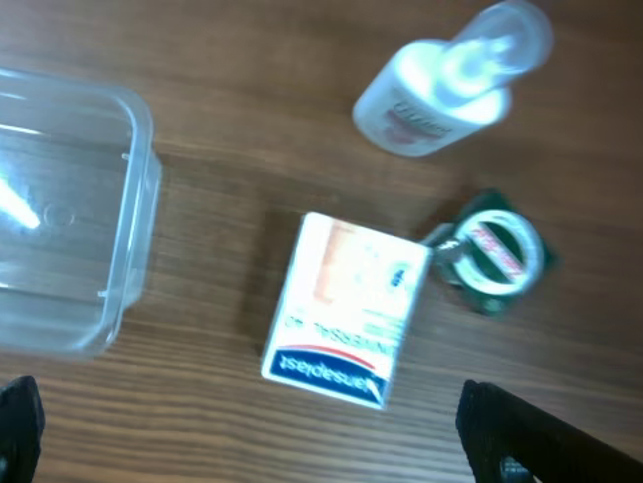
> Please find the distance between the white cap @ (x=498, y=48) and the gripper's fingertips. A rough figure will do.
7 inches
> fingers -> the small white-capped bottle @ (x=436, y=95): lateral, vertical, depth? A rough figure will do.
3 inches to the right, 2 inches up, 6 inches forward
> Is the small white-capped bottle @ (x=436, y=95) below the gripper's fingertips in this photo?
no
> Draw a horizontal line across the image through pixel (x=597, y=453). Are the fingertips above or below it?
above
